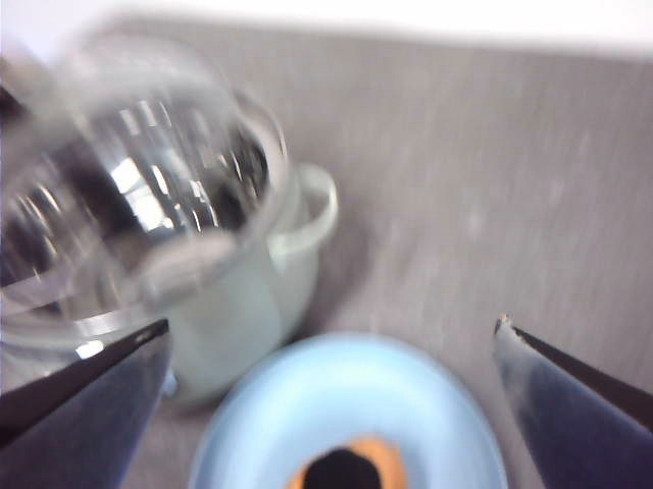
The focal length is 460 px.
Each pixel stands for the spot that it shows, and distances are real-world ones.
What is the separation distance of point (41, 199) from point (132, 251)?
84 millimetres

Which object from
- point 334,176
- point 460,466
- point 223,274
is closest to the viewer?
point 223,274

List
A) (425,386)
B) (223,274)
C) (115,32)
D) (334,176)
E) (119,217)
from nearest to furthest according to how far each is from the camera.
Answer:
(223,274)
(425,386)
(119,217)
(334,176)
(115,32)

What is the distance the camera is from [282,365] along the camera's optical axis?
1.146ft

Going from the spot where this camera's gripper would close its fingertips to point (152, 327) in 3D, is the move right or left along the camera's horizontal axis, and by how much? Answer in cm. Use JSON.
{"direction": "left", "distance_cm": 4.7}

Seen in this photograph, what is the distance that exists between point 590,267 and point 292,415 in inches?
10.78

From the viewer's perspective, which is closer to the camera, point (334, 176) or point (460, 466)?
point (460, 466)

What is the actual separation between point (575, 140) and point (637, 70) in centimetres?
15.6

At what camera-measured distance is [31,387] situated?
0.289 ft

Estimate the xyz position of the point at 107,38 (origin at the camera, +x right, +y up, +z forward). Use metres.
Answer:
(-0.410, 0.371, 0.835)

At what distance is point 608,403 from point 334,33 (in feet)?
2.40

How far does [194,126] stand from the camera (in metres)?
0.40

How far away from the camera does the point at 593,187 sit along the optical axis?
1.467ft

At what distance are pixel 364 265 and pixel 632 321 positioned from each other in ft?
0.71

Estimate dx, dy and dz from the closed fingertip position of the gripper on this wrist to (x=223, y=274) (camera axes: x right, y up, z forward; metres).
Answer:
(-0.067, 0.007, 0.144)

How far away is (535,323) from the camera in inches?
14.41

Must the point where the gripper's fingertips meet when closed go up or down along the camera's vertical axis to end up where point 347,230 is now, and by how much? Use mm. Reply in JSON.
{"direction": "up", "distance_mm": 38}

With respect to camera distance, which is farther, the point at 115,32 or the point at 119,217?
the point at 115,32

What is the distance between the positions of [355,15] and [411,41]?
10.7 cm

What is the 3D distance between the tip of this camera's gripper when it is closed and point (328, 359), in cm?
23.1

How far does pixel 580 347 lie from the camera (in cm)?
34.8

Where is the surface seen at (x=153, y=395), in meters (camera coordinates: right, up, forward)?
(-0.046, -0.038, 0.116)

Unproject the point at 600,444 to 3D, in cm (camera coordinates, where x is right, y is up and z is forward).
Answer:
(5.1, -3.9, 8.9)

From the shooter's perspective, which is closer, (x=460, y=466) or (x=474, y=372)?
(x=460, y=466)

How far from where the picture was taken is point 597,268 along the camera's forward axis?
15.31 inches

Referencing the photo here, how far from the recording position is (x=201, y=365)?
0.30m

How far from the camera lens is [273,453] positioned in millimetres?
325
